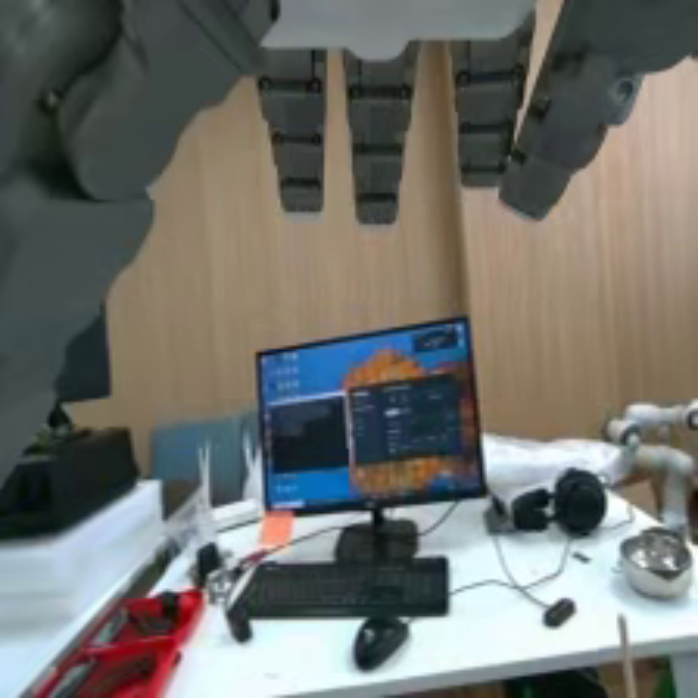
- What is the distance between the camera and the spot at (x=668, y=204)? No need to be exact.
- 9 feet
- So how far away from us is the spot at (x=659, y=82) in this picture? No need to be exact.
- 9 feet
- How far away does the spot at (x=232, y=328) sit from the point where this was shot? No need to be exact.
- 9 feet
